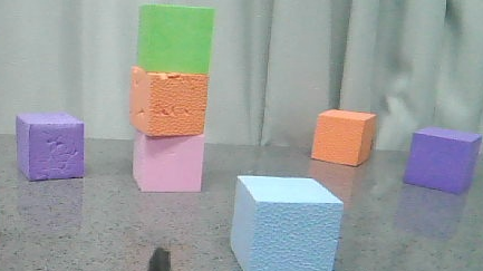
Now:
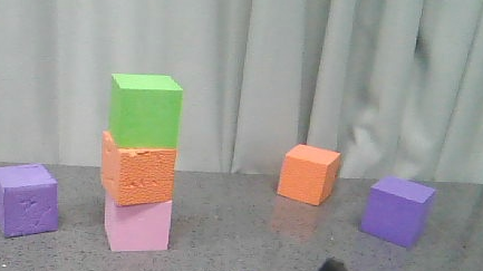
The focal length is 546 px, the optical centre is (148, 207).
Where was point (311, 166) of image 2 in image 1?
[347, 124]
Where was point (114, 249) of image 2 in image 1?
[144, 189]
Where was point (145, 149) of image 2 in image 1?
[176, 73]
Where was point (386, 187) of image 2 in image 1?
[429, 132]
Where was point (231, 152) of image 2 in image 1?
[260, 123]
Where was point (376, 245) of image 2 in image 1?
[424, 192]
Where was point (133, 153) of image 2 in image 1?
[163, 76]
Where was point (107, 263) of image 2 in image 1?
[138, 199]
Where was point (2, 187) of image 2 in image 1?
[27, 124]
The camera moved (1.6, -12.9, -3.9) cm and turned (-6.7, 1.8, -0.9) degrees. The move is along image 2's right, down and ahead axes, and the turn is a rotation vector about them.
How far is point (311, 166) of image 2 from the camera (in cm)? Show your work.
Match in image 1: (347, 124)
Lens distortion: small
Corrected for the turn = (347, 124) rotated by (6.7, -1.8, 0.9) degrees = (334, 62)
Shift in y = 62 - 166 = -104 px
Pixels from centre = 62 - 207 = -145 px
Depth = (focal length * move down - pixels from centre * move ahead) / shift = (546 * (-12.9) - (-145) * (-3.9)) / (-104) = (-7043.4 - 565.5) / (-104) = -7608.9 / (-104) = 73.2 cm
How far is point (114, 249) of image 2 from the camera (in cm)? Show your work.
Match in image 1: (144, 189)
Lens distortion: small
Corrected for the turn = (144, 189) rotated by (6.7, -1.8, 0.9) degrees = (127, 124)
Shift in y = 124 - 249 = -125 px
Pixels from centre = 124 - 207 = -83 px
Depth = (focal length * move down - pixels from centre * move ahead) / shift = (546 * (-12.9) - (-83) * (-3.9)) / (-125) = (-7043.4 - 323.7) / (-125) = -7367.1 / (-125) = 58.9 cm
